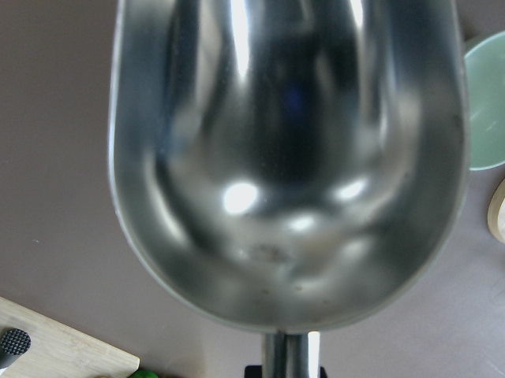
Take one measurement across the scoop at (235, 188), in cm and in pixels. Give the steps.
Physical size ≈ 13.2 cm
Endpoints: (111, 188), (462, 188)
Size in pixels = 462 - 111 = 351 px
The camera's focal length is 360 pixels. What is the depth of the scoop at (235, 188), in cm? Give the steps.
Depth = focal length * physical size / size in pixels = 360 * 13.2 / 351 = 13.5 cm
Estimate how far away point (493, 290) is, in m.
0.537
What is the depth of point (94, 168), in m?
0.360
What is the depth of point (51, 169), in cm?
35.4
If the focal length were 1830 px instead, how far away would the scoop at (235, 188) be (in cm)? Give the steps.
Depth = focal length * physical size / size in pixels = 1830 * 13.2 / 351 = 68.8 cm
